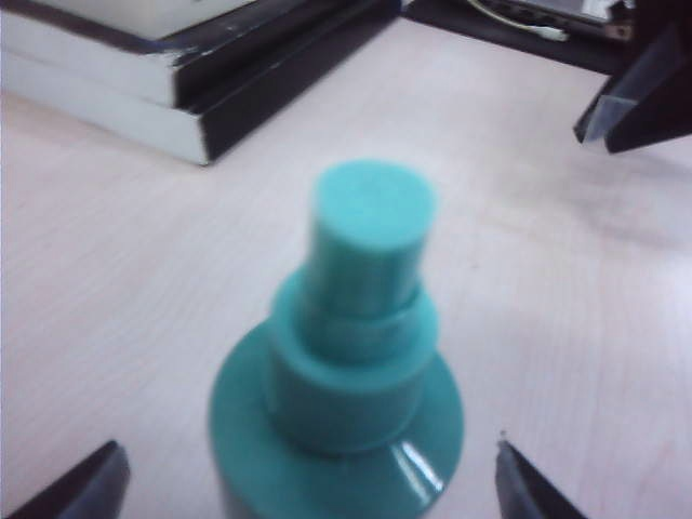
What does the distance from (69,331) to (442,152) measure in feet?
0.68

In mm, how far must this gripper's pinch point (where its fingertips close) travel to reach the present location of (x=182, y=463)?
71

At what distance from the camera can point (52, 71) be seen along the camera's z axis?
24.1 centimetres

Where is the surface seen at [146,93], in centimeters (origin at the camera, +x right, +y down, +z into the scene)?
(-9.8, -7.9, 23.3)

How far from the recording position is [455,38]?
0.41 meters

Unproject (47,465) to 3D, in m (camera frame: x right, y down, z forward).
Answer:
(-0.089, 0.059, 0.143)

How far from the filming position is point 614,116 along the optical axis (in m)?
0.23

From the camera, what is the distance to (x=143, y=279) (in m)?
0.20

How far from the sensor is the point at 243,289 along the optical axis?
0.20 metres

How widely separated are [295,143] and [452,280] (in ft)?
0.41

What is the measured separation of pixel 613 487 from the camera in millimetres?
154

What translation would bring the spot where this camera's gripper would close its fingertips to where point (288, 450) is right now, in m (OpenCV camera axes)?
(-0.001, -0.008, -0.019)

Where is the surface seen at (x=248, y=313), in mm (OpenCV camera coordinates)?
(-41, 20, 189)

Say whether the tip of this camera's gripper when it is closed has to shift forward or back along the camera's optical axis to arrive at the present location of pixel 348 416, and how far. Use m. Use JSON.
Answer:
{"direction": "back", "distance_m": 0.028}

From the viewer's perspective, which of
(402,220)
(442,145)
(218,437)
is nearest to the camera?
(402,220)

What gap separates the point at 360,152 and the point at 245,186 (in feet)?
0.23

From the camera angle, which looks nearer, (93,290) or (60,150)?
(93,290)

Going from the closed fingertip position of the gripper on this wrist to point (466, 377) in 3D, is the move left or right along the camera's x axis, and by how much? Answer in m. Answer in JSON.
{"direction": "right", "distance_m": 0.049}

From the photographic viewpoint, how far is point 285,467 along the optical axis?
0.07 meters

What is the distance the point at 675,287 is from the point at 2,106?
35.6 centimetres

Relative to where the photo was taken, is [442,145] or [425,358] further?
[442,145]

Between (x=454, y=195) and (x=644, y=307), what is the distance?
0.10 metres

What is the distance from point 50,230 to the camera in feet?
0.69

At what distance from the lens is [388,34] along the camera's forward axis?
40.1cm

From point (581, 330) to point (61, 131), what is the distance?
10.72 inches

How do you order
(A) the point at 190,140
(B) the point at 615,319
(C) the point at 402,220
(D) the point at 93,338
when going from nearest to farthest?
(C) the point at 402,220, (D) the point at 93,338, (B) the point at 615,319, (A) the point at 190,140

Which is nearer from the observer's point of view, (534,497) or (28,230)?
(534,497)
